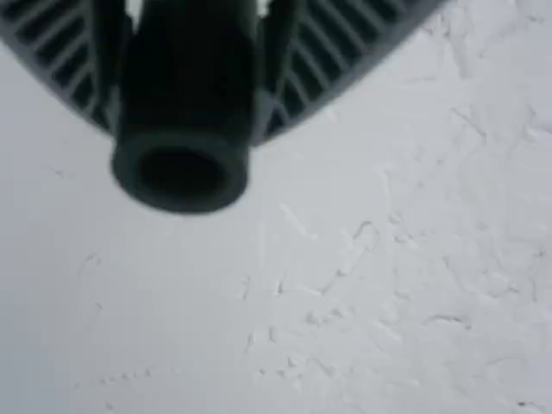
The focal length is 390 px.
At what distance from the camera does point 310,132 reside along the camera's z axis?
0.24 metres

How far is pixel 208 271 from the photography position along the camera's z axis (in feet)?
0.75

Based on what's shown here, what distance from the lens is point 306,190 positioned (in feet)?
0.77

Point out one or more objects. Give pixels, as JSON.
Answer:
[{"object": "dark tubular sleeve", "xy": [180, 168]}]

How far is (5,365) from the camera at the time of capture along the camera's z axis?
21.9 centimetres

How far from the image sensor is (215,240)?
0.23 meters

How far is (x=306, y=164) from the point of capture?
0.24 meters

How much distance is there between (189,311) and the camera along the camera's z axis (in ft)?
0.74
